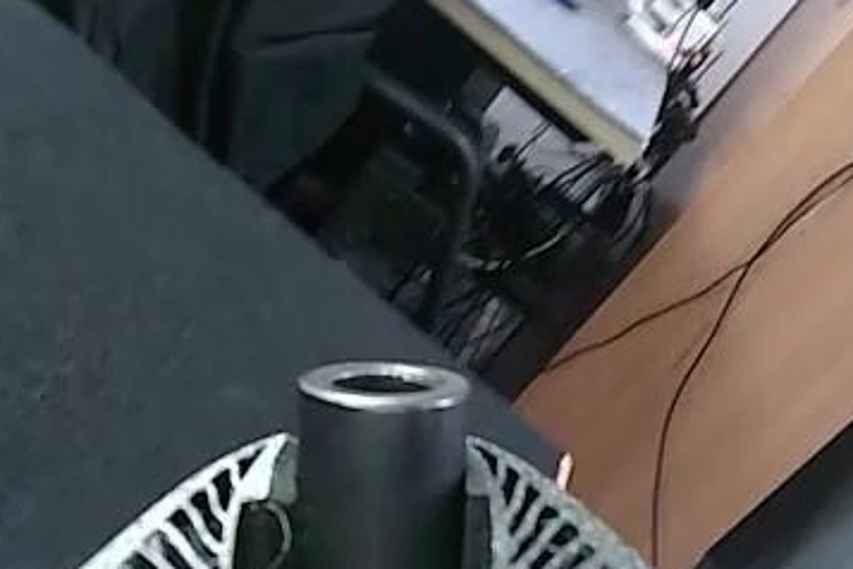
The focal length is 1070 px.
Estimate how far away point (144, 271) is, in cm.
33.1
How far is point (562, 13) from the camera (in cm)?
95.4
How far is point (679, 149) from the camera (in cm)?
123.3
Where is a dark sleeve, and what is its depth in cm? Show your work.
Pixel: (371, 563)
Edge pixels: (291, 537), (461, 543)
Size in pixels = √((461 − 291)² + (543 − 537)²) = 170 px
True size ≈ 2.0 cm
Distance from the camera = focal length × true size ÷ size in pixels = 1070 × 2.0 ÷ 170 = 12.6 cm
